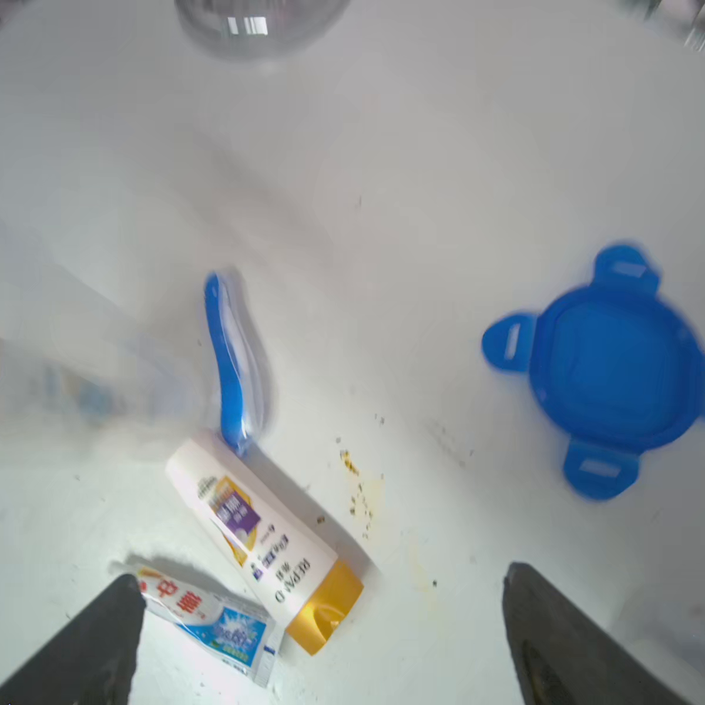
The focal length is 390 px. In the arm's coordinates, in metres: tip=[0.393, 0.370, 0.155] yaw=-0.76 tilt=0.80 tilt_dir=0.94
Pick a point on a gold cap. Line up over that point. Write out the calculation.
Gold cap: pixel (332, 600)
Spot straight below the gripper: (329, 552)
Offset right in the image ≈ 0.002 m
Offset up in the image ≈ -0.021 m
Image right, in the arm's axes = (cos(yaw), sin(yaw)) = (cos(-0.76), sin(-0.76)) = (0.725, -0.689)
Image up, in the arm's axes = (-sin(yaw), cos(yaw)) = (0.689, 0.725)
Move = offset right × image right + offset up × image up = 0.002 × (0.725, -0.689) + (-0.021) × (0.689, 0.725) = (-0.013, -0.017) m
Target = tip + move = (0.393, 0.370) + (-0.013, -0.017) = (0.380, 0.353) m
Distance to move = √((-0.013)² + (-0.017)²) = 0.021 m
Lined up before moving (within 0.02 m)? 0.021 ≥ 0.02, so no
